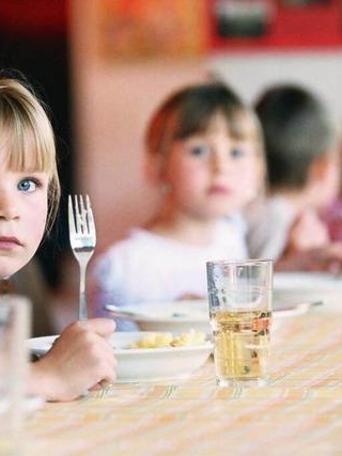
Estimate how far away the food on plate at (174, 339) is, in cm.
266.6
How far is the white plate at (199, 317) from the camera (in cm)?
316.8
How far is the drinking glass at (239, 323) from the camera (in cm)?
254.1
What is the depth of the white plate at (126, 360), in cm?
250.7
